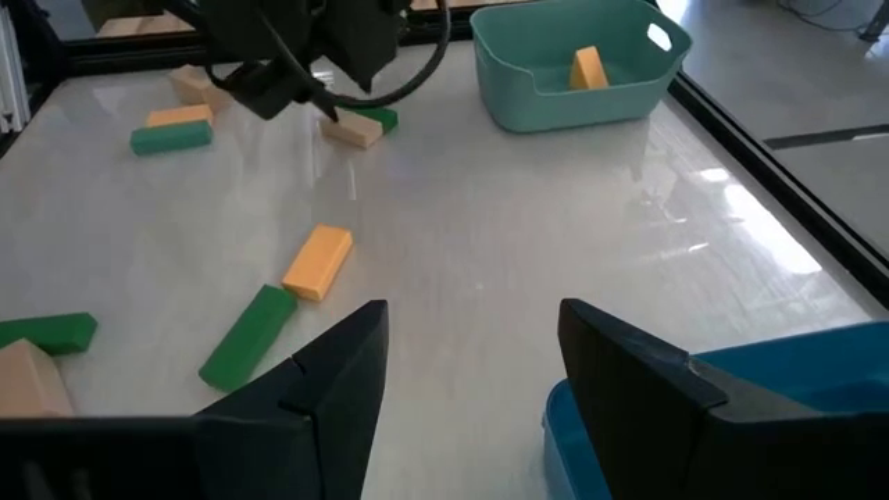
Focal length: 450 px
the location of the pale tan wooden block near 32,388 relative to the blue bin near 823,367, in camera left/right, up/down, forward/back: 45.3cm left, 1.1cm down and 0.3cm back
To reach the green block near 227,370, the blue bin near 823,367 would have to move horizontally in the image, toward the left.
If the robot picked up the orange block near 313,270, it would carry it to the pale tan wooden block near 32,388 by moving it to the left in the frame.
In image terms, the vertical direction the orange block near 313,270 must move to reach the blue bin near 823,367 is down.
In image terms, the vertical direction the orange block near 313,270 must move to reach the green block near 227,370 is down.
